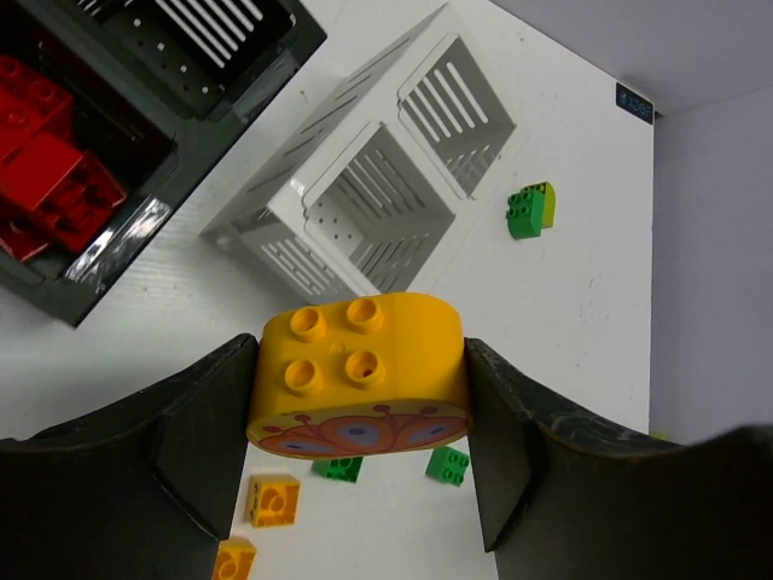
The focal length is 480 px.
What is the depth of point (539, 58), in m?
0.56
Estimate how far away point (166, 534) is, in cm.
8.3
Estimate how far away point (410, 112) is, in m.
0.36
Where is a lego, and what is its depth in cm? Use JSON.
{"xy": [360, 377], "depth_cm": 11.7}
